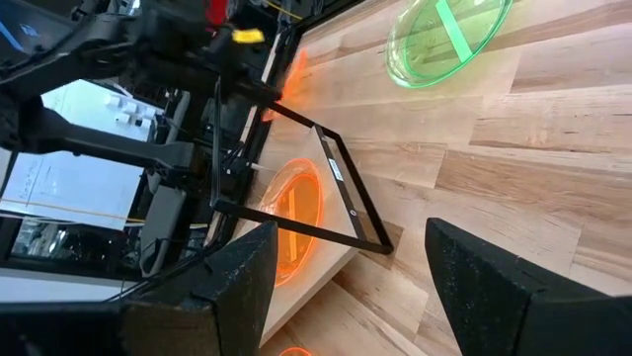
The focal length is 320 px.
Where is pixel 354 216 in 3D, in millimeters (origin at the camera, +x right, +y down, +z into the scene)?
(31, 36, 314)

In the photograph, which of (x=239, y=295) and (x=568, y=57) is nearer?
(x=239, y=295)

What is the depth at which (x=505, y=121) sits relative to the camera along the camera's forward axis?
261 mm

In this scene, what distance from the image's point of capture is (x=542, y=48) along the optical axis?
0.828ft

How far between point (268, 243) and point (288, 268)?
297 mm

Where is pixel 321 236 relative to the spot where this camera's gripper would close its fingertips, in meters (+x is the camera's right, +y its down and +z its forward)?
(-0.011, 0.028, 0.151)

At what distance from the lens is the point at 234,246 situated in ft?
0.27

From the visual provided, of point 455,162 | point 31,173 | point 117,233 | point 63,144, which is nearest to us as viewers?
point 455,162

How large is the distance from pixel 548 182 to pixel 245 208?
0.21 meters

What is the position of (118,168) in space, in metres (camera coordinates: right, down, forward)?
(-1.734, -0.092, 2.704)

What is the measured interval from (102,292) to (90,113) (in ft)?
5.21

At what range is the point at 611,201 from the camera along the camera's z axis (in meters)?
0.19

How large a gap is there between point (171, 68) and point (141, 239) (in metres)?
1.05

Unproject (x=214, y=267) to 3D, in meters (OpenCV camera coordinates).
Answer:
(-0.024, 0.019, 0.070)

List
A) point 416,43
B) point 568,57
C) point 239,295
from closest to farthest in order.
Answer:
point 239,295
point 568,57
point 416,43

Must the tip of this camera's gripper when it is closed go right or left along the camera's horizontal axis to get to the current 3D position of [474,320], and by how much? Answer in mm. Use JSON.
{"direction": "right", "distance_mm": 26}

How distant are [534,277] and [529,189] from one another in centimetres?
19.6

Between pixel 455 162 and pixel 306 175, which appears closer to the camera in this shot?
pixel 455 162

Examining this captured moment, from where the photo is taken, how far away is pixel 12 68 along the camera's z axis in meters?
0.43

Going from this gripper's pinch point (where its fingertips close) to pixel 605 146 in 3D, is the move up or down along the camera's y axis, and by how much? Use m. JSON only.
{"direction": "up", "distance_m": 0.039}

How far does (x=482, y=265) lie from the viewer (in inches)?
2.87

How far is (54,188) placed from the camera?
251.1 cm

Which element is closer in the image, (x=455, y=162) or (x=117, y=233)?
(x=455, y=162)

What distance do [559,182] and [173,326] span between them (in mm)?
251

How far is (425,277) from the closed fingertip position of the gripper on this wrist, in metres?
0.20

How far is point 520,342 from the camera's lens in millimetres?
62

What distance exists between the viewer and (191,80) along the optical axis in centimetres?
44.6
